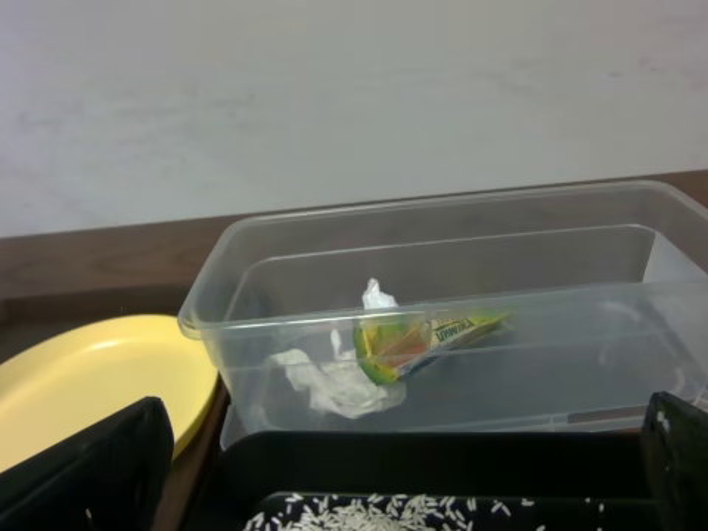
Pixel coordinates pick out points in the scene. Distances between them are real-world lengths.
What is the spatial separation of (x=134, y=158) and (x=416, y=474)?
52.7 centimetres

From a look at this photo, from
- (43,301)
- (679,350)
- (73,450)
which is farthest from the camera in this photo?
(43,301)

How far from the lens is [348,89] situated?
1.826 feet

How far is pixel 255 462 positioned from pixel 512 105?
480 millimetres

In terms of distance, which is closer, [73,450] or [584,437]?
[73,450]

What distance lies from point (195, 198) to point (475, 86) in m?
0.378

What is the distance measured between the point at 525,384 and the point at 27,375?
1.216ft

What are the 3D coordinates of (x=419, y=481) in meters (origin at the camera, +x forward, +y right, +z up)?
(0.260, 0.036, -0.119)

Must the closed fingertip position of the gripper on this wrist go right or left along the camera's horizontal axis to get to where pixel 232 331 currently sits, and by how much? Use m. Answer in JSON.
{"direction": "left", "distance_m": 0.071}

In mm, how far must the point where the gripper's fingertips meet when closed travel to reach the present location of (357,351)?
171

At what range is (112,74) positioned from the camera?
563mm

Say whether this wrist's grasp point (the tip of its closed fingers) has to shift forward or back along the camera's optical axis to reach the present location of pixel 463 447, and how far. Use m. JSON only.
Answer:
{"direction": "forward", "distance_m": 0.153}

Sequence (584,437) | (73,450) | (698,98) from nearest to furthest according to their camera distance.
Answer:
(73,450) < (584,437) < (698,98)

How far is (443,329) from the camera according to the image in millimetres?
256

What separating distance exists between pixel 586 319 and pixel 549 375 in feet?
0.143

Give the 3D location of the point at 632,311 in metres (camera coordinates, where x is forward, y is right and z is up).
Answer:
(0.246, 0.151, -0.025)

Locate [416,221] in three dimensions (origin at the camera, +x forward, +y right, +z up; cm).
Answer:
(35.4, 4.7, 3.2)

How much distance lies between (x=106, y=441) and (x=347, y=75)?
52.8cm

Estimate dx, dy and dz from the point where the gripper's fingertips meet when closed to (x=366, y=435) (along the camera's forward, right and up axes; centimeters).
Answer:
(16.1, -0.1, -5.6)

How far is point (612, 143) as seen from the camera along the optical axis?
1.868 ft

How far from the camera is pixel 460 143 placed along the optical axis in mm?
581

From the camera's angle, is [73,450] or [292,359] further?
[292,359]

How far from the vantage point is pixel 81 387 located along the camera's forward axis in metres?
0.381

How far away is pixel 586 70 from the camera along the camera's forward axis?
528 millimetres

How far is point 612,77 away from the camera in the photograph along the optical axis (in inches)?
20.87

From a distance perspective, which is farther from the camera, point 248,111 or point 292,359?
point 248,111

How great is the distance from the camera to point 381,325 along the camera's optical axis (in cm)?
25.4
